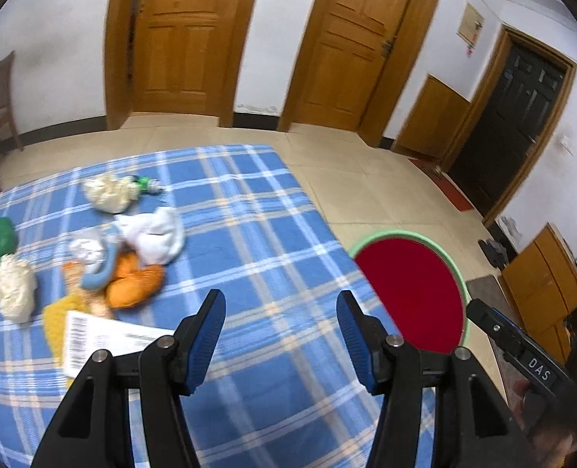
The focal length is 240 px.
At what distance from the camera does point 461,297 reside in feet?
1.038

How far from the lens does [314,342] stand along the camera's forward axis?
0.663ft

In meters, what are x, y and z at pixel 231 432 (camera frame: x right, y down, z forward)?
(-0.043, 0.152, 0.133)

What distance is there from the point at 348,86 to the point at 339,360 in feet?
7.127

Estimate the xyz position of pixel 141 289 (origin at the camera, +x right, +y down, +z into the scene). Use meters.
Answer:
(-0.121, 0.046, 0.168)

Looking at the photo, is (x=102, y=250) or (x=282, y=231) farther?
(x=282, y=231)

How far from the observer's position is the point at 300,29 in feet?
3.740

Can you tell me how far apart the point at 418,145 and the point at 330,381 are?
2.540m

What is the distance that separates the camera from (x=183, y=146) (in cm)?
132.7

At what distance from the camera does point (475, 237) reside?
1.525 meters

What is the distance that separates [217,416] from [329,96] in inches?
85.82

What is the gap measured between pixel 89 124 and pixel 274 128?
1471 millimetres

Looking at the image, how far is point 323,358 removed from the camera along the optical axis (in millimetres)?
193

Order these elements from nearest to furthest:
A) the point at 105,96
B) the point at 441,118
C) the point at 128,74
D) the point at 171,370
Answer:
the point at 171,370 → the point at 105,96 → the point at 128,74 → the point at 441,118

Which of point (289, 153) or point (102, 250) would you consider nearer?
point (102, 250)

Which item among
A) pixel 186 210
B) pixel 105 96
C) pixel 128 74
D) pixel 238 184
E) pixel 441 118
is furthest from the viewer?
pixel 441 118

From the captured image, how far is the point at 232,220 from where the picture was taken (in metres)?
0.277

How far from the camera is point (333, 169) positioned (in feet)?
5.040

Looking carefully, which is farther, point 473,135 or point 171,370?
point 473,135

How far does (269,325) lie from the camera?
0.204m

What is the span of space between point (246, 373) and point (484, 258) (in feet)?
6.341

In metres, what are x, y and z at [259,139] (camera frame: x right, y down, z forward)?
(-0.202, -0.653, 1.573)

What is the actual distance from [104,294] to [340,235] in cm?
105.4
